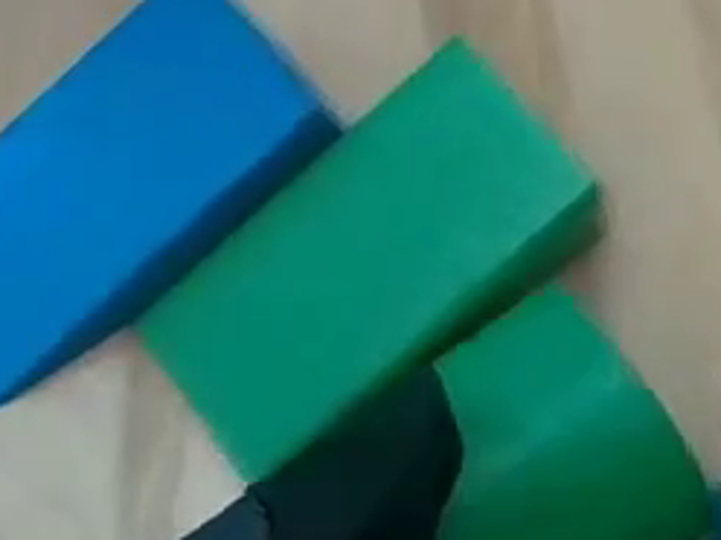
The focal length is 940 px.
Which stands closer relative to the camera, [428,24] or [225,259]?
[225,259]

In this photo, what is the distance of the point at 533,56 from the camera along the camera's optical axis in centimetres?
14.8

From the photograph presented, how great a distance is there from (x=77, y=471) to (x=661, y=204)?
0.089 meters

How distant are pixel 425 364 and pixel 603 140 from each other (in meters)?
0.049

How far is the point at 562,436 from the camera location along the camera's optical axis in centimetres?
10.7

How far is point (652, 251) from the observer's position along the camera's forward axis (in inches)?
5.36

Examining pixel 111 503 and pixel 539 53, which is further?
pixel 539 53

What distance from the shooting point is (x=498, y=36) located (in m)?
0.150

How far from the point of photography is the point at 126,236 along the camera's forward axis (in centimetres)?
12.1

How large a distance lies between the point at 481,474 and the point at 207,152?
5.1 cm

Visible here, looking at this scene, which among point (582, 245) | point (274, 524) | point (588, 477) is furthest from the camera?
point (582, 245)

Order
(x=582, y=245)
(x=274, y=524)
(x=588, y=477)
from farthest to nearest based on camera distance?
1. (x=582, y=245)
2. (x=588, y=477)
3. (x=274, y=524)

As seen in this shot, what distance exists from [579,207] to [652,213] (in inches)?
1.04

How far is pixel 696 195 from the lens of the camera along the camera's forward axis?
0.140 m

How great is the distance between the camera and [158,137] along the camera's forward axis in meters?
0.121

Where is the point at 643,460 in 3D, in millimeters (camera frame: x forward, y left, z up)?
(107, -33, -22)

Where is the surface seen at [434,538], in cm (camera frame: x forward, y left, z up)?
(10.1, -0.8, -2.9)

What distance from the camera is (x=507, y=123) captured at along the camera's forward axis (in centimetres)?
11.8

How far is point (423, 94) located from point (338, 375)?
38 mm

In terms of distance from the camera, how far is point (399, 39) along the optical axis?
0.149 m

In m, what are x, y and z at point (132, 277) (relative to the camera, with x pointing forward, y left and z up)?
(0.121, 0.028, -0.001)

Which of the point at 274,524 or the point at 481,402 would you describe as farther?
the point at 481,402
